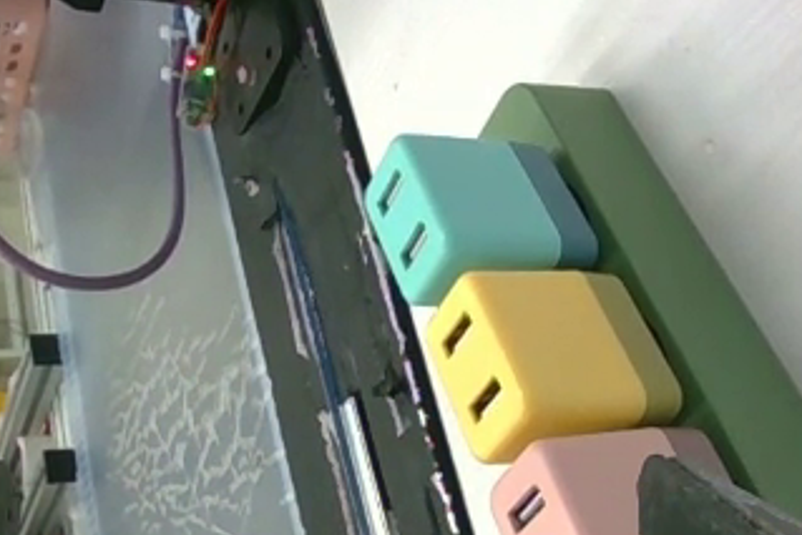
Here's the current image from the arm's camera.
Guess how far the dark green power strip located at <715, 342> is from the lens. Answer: 0.253 m
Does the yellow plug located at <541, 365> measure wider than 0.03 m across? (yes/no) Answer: yes
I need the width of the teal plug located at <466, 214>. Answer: 0.049 m
